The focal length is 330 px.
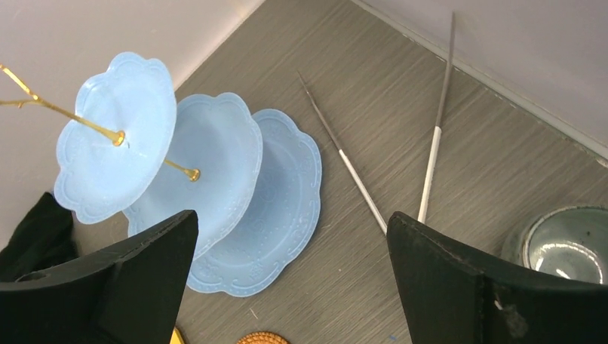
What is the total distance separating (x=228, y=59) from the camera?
1.883 feet

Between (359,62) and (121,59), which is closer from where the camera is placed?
(121,59)

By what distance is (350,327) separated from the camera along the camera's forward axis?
0.34 metres

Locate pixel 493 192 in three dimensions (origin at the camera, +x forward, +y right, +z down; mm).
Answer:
(328, 190, 21)

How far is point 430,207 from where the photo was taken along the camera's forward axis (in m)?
0.35

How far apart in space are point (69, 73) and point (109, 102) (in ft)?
1.06

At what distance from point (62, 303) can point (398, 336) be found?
324mm

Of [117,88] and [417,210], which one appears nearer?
[117,88]

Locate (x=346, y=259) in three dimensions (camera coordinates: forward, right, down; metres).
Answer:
(0.367, 0.048, 0.099)

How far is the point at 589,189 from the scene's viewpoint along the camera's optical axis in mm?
297

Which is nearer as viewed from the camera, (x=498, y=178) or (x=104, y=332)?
(x=104, y=332)

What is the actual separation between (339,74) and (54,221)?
0.58m

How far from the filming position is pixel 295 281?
383 mm

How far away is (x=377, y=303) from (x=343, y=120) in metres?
0.23

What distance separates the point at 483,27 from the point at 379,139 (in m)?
0.16

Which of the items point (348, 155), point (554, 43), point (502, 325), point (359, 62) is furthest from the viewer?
point (359, 62)

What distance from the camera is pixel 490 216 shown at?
32.2cm

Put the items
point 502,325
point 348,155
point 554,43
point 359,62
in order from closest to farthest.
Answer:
point 502,325 → point 554,43 → point 348,155 → point 359,62

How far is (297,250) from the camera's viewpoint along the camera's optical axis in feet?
1.23

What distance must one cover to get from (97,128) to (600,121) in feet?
1.45

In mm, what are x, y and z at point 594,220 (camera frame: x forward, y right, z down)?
(235, 207, 35)

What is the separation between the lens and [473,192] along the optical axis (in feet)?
1.10

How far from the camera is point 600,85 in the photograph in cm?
28.0
